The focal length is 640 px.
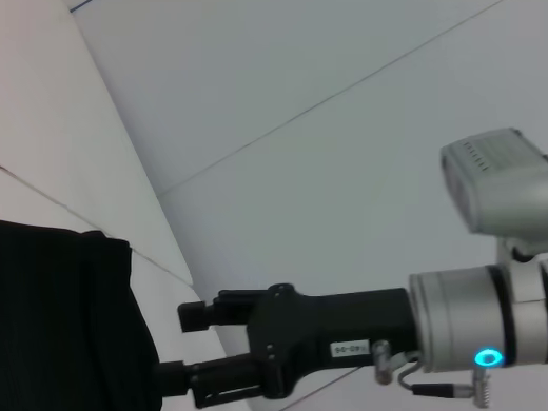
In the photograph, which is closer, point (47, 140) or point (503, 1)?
point (47, 140)

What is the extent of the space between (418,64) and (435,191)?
193 mm

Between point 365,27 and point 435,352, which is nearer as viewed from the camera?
point 435,352

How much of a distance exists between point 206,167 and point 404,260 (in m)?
0.321

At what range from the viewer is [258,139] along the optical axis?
957 mm

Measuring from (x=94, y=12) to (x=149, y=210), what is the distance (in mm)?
417

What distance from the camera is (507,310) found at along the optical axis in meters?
0.386

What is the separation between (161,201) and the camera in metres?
0.962

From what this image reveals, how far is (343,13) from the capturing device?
0.981m

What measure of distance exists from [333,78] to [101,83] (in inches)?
14.47

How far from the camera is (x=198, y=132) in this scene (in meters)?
0.980

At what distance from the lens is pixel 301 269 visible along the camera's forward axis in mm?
890

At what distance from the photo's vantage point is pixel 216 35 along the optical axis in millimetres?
1017

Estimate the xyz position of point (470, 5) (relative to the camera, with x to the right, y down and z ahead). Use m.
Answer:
(0.286, -0.291, 0.941)

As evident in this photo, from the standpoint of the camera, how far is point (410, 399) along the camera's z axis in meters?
0.815

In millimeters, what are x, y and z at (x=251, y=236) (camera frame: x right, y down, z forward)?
(-32, 45, 918)

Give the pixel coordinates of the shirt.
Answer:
[27, 334]

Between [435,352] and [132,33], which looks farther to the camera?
[132,33]
